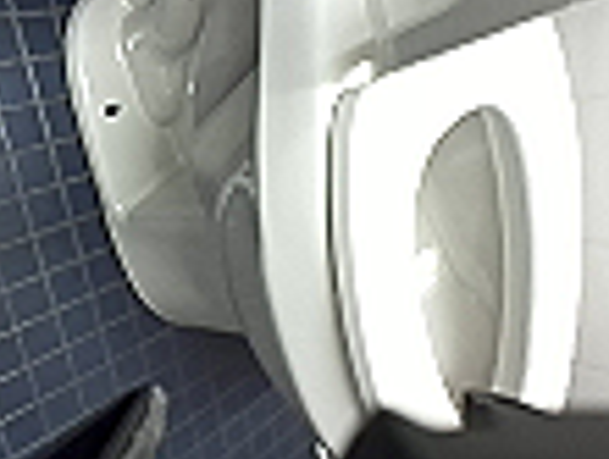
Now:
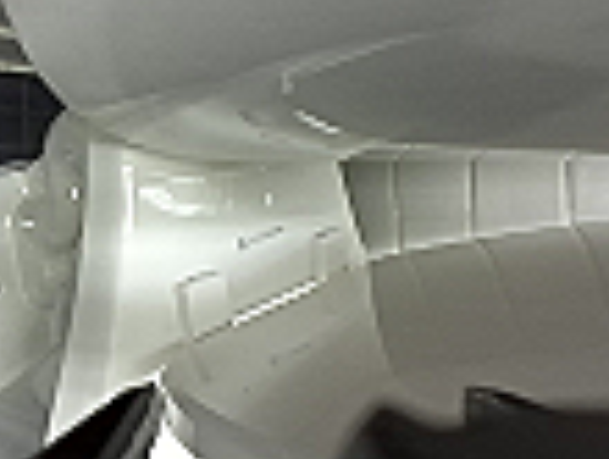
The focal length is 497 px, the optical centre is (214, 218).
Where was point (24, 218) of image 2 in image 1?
[131, 33]
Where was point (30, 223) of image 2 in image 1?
[138, 36]
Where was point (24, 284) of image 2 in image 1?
[142, 104]
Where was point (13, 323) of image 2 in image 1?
[140, 140]
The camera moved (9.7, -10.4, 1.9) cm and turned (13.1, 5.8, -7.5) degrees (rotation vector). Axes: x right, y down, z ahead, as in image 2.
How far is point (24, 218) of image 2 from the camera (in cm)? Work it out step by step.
In image 1: (131, 33)
Lens distortion: small
With the camera's turn undone = (131, 33) rotated by (-13.1, -5.8, 7.5) degrees = (101, 140)
Parallax in y = 140 - 218 = -78 px
Pixels from centre = 140 - 218 = -78 px
Depth = (focal length * move down - pixels from centre * move ahead) / parallax = (497 * (-10.4) - (-78) * 1.9) / (-78) = (-5168.8 - (-148.2)) / (-78) = -5020.6 / (-78) = 64.4 cm
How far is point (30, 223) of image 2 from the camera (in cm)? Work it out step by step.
In image 1: (138, 36)
Lens distortion: small
With the camera's turn undone = (138, 36) rotated by (-13.1, -5.8, 7.5) degrees = (108, 143)
Parallax in y = 143 - 223 = -80 px
Pixels from centre = 143 - 218 = -75 px
Depth = (focal length * move down - pixels from centre * move ahead) / parallax = (497 * (-10.4) - (-75) * 1.9) / (-80) = (-5168.8 - (-142.5)) / (-80) = -5026.3 / (-80) = 62.8 cm
